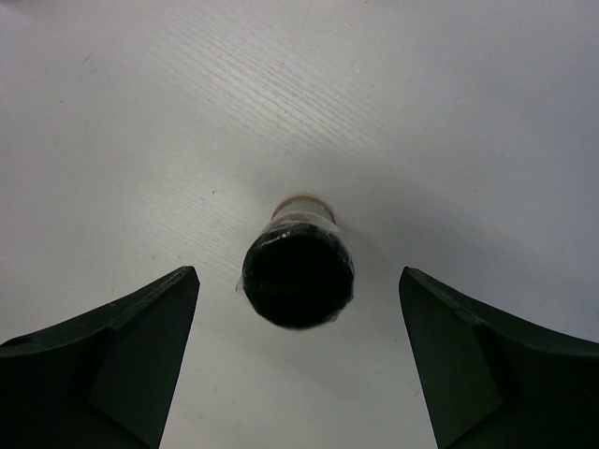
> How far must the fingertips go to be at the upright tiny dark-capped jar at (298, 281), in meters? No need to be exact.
About 0.02 m.
